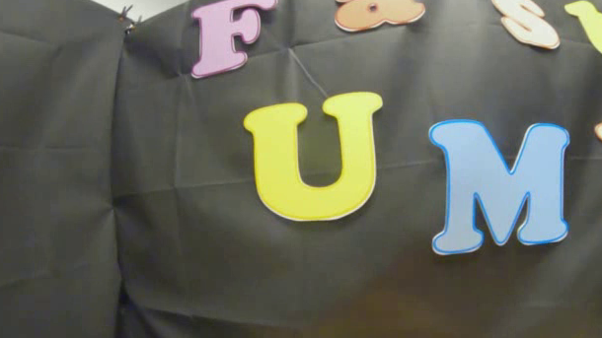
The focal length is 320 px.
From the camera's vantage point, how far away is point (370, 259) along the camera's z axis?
665 millimetres

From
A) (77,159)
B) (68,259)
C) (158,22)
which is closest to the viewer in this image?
(68,259)

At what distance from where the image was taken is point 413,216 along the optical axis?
2.160 ft

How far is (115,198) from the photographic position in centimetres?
88.9

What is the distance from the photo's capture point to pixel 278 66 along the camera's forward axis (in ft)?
2.691

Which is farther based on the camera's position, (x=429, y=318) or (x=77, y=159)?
(x=77, y=159)

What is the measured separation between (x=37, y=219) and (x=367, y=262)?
2.807ft

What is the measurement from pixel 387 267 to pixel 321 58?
61.4 cm

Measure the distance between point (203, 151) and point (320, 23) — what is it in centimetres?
52.1

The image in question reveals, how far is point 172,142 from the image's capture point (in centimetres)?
86.1

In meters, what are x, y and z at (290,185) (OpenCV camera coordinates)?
(-0.024, 0.044, 0.744)

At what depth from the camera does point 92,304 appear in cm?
68.2

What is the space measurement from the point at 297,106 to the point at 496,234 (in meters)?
0.582

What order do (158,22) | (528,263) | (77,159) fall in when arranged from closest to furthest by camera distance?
(528,263), (77,159), (158,22)

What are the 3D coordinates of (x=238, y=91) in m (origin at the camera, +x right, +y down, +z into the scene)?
(-0.168, -0.248, 0.835)

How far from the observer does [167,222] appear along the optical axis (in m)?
0.819

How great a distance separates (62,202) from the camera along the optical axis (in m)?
0.705

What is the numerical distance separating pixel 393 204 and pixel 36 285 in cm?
91.5

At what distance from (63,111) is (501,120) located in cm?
119.9

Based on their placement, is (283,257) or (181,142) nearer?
(283,257)

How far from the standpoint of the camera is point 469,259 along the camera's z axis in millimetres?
606

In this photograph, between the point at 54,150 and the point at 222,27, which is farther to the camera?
the point at 222,27

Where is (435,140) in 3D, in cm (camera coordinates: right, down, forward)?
(30.3, -8.5, 67.3)
